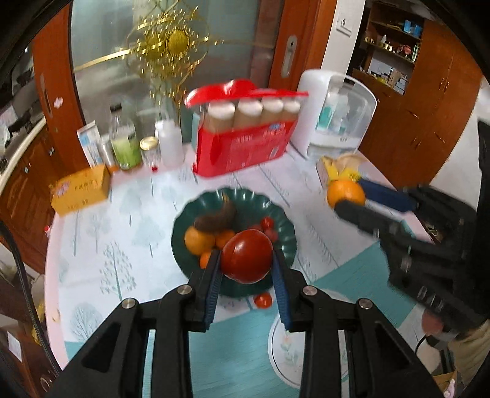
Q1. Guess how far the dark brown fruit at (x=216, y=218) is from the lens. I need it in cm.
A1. 31.1 centimeters.

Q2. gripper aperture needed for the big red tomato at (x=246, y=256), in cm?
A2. 3.3 centimeters.

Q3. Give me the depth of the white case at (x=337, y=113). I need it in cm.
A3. 51.8 centimeters.

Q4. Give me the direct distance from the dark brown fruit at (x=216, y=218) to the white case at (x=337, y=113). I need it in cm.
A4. 53.0 centimeters.

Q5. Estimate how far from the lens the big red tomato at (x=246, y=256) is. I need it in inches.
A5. 4.4 inches.

